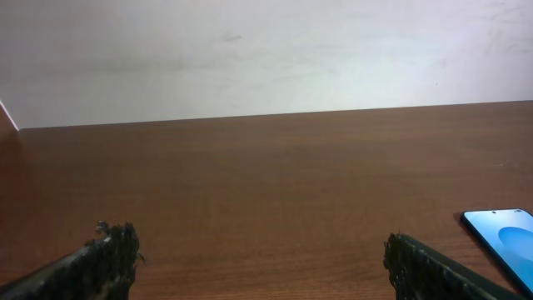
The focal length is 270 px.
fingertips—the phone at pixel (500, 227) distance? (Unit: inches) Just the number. 14
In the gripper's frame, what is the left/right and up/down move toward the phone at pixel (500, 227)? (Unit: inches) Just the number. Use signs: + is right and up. [11, -6]
